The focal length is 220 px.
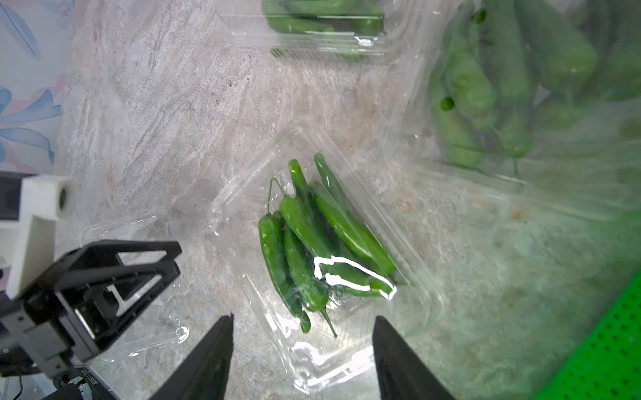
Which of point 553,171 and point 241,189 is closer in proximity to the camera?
point 553,171

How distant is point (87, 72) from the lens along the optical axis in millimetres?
409

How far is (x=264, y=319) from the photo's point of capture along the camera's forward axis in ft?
0.851

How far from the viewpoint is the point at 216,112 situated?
0.949 ft

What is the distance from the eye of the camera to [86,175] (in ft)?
1.329

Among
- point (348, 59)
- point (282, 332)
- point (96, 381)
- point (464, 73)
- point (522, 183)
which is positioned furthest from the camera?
point (96, 381)

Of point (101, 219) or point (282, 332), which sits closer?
point (282, 332)

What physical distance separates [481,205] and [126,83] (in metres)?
0.506

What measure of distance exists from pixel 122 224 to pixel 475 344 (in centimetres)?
47.9

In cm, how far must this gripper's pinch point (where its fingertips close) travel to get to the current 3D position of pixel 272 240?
12.2

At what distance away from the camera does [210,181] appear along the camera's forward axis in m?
0.292

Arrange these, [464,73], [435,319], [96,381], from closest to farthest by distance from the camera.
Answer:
[464,73] < [435,319] < [96,381]

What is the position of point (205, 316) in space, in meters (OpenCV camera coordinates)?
(-0.135, 0.142, 0.293)

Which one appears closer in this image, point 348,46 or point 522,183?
point 522,183

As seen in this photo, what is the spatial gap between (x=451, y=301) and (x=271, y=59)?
11.54 inches

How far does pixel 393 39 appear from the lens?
209 mm

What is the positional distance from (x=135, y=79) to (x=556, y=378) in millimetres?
577

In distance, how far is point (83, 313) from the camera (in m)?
0.175

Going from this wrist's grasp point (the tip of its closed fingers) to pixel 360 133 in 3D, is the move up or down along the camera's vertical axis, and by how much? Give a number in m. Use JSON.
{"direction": "up", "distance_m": 0.111}

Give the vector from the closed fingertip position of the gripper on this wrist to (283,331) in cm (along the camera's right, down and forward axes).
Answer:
(-2.9, 8.5, 15.5)

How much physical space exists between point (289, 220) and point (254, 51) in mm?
201

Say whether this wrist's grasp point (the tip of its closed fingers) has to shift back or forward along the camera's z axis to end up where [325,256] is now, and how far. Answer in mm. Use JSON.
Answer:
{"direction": "forward", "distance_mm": 97}

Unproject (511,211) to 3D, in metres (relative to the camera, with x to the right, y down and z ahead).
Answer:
(0.159, 0.008, 0.177)

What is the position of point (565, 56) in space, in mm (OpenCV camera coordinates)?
(143, -74, 125)

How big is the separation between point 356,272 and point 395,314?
6.3 centimetres

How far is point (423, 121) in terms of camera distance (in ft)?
0.656

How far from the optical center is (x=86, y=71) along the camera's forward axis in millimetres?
411
